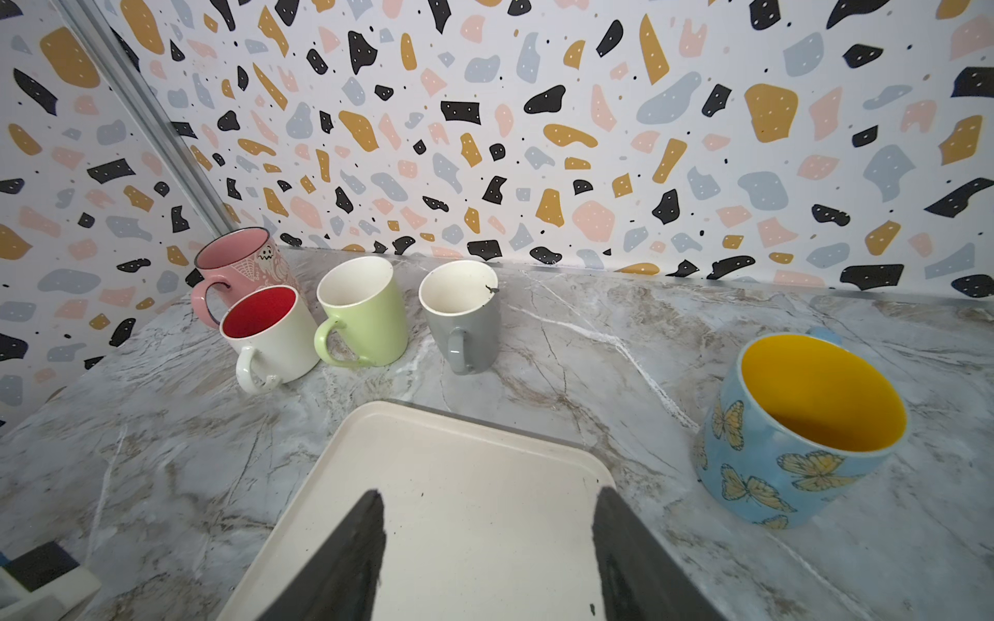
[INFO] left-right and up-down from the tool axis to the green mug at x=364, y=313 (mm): left: 132 and down: 76
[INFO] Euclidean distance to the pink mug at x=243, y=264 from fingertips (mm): 439
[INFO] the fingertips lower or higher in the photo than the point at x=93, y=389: lower
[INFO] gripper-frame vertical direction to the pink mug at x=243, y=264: down
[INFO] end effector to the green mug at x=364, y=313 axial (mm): 254
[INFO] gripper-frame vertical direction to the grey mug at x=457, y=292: down
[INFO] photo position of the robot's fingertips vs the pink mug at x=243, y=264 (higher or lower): lower
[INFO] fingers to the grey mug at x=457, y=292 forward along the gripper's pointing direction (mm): 290
